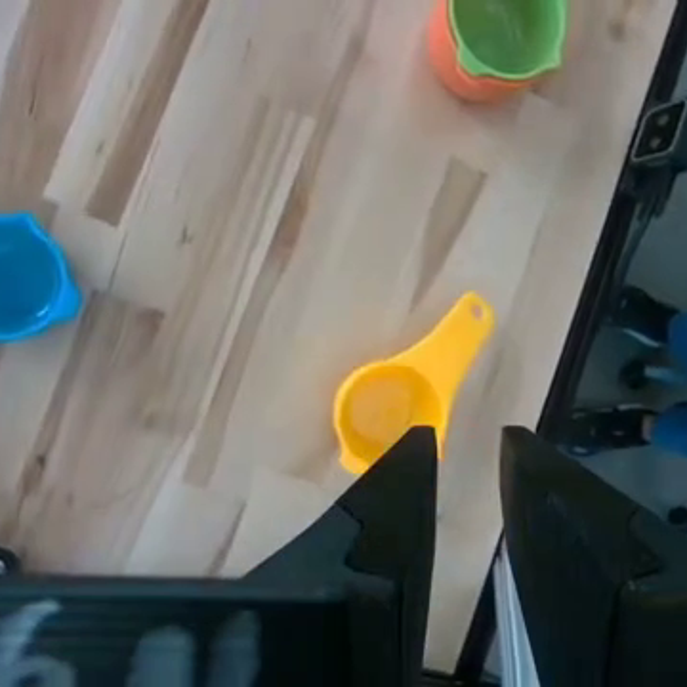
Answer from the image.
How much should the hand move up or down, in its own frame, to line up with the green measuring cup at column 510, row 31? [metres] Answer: up by 0.118 m
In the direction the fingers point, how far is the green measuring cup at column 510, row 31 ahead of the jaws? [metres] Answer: 0.386 m
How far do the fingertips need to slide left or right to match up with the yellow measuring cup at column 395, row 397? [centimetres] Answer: left by 2.6 cm
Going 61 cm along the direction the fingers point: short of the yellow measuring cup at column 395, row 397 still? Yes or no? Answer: no
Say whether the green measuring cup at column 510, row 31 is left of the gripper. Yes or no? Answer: no
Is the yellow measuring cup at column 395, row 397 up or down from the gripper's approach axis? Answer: down
